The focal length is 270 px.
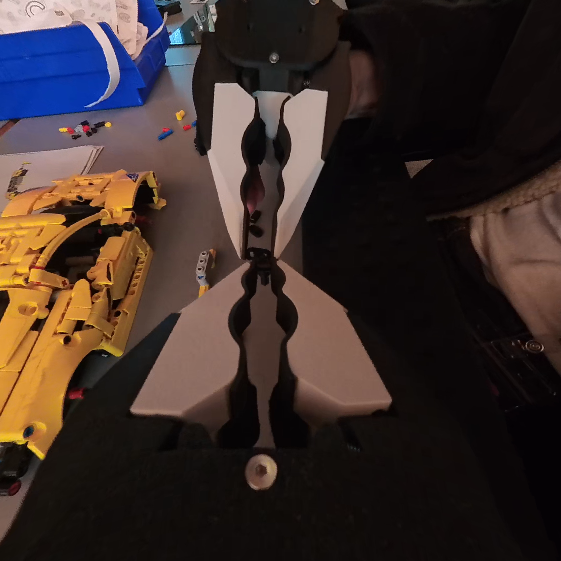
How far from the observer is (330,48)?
157 millimetres

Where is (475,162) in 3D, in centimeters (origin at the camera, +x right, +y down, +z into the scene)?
(17.0, -10.3, 24.4)

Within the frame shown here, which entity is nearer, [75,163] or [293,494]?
[293,494]

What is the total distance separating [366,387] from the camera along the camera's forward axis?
0.070 metres

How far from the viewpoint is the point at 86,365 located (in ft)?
0.612

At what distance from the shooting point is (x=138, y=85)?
0.401m

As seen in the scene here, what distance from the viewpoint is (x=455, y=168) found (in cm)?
26.2

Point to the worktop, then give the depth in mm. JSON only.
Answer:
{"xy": [174, 210], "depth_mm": 279}

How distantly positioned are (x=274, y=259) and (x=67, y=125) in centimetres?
49.0

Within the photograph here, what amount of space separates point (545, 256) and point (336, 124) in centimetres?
18.2

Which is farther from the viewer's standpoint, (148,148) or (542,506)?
(148,148)

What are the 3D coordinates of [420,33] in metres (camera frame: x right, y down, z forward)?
(0.119, -0.211, 0.239)

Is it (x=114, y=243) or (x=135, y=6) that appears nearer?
(x=114, y=243)

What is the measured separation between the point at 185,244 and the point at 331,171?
161 millimetres

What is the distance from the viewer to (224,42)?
0.156 meters

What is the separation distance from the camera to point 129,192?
0.728 feet

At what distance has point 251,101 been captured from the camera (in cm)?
15.7

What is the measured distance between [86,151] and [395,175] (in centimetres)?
39.4
